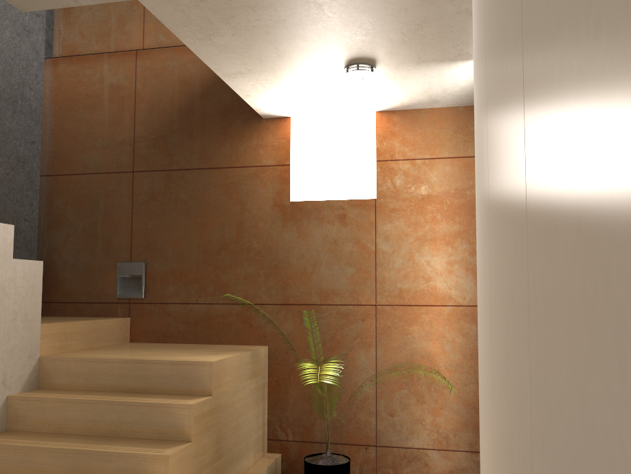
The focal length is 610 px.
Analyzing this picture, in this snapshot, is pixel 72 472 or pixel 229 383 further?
pixel 229 383

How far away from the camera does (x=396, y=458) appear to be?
3932 millimetres

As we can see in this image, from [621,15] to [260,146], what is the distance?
13.2ft

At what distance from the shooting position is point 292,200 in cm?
431

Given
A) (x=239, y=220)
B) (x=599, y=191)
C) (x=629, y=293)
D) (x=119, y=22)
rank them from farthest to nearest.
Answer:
(x=119, y=22)
(x=239, y=220)
(x=599, y=191)
(x=629, y=293)

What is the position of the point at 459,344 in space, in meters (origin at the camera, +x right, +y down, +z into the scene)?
(0.93, 0.69, 3.92)

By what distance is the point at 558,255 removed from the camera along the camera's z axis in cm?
59

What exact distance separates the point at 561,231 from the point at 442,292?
347cm

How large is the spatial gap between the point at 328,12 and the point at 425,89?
1.18 meters

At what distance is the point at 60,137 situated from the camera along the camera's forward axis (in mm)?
4691

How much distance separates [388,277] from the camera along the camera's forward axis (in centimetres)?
405

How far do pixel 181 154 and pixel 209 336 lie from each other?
4.39 feet

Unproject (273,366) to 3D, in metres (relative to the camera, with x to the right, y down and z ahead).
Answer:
(-0.29, 0.89, 4.17)

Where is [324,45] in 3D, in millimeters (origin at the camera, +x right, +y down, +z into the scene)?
(46, -959, 3075)

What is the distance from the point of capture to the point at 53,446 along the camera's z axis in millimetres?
2832

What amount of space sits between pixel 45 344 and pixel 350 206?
82.0 inches

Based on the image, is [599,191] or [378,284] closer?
[599,191]

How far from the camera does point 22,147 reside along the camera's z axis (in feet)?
14.8

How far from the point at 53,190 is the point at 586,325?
15.6 feet

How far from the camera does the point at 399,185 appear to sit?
4093 millimetres

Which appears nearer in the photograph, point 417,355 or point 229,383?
point 229,383

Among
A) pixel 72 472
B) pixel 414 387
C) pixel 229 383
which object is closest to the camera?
pixel 72 472

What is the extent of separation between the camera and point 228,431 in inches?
134
